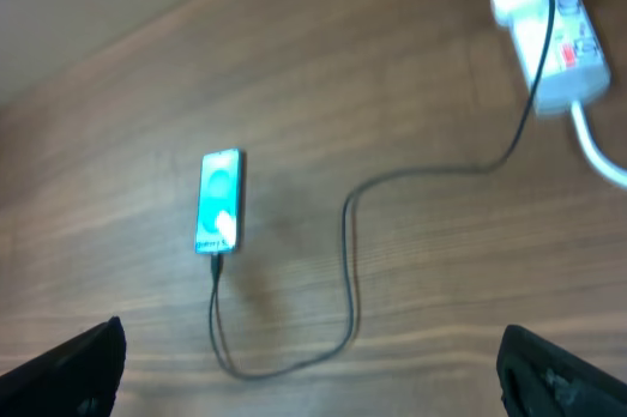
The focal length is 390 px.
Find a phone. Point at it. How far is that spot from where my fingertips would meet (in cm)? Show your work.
Where the fingertips would meet: at (310, 342), depth ≈ 9.5 cm
Phone: at (221, 193), depth ≈ 54.5 cm
Ahead = object depth - fingertip depth = 54.5 - 9.5 = 45.0 cm
Right of the fingertips ≈ -12.6 cm
Down from the fingertips ≈ -4.4 cm
Straight-line distance = √(ahead² + right² + down²) = √(45.0² + (-12.6)² + (-4.4)²) = 46.9 cm
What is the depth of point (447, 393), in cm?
37.5
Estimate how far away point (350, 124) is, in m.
0.496
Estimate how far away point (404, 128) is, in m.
0.464
